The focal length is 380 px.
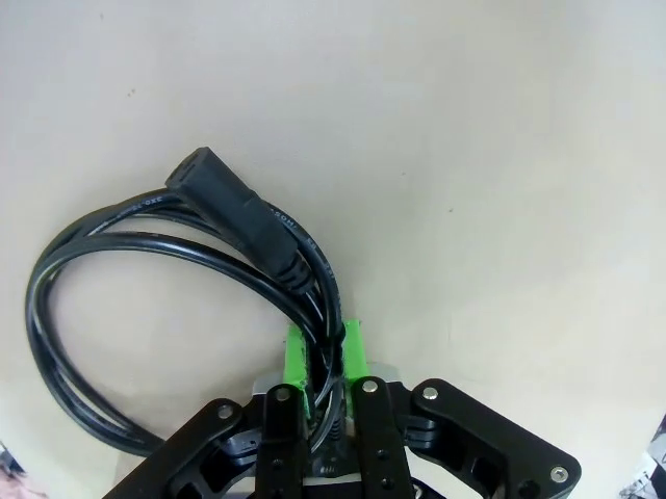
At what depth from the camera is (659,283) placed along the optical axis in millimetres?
180

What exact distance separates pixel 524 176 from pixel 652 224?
0.346 feet

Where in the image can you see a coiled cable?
(157,270)

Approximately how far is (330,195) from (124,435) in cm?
17.4

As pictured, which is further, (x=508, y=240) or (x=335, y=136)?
(x=508, y=240)

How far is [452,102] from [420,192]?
3.8 centimetres

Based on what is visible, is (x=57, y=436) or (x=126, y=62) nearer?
(x=126, y=62)

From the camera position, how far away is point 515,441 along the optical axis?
0.263 ft

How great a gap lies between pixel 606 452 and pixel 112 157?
423 mm

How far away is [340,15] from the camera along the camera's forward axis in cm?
11.7

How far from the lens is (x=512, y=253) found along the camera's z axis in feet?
0.523

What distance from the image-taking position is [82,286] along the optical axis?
0.148 m

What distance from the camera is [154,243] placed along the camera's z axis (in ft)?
0.423

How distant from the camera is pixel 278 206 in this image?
143 mm

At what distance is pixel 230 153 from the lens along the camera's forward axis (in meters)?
0.133

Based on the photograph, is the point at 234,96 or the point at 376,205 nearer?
the point at 234,96

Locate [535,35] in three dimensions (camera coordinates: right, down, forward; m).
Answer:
(0.084, -0.092, 0.123)

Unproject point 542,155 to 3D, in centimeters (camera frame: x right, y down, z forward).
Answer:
(9.1, -4.3, 14.3)
